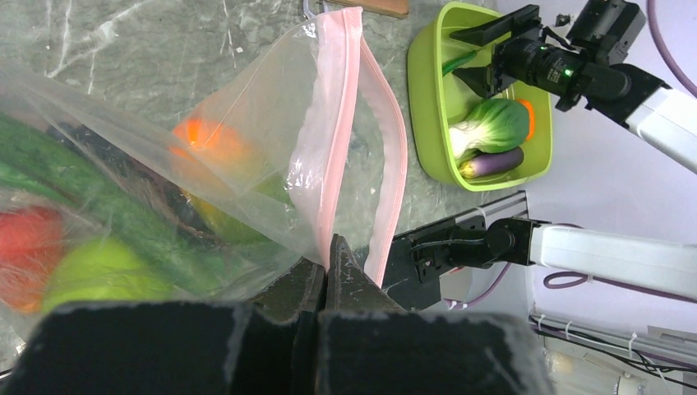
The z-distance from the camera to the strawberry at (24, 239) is 268 mm.
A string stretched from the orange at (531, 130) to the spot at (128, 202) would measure 694 mm.
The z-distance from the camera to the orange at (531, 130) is 699 mm.
